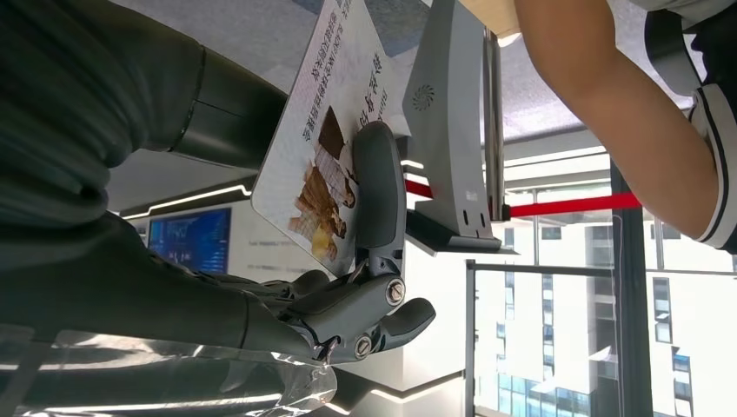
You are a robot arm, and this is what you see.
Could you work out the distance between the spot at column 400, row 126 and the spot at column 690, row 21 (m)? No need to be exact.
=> approx. 2.7 metres
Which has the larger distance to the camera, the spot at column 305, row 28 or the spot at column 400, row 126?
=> the spot at column 400, row 126
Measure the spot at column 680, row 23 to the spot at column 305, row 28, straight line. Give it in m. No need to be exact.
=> approx. 1.6 metres
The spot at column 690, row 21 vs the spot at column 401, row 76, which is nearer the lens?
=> the spot at column 690, row 21
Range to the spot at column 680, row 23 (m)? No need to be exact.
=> approx. 0.7 metres
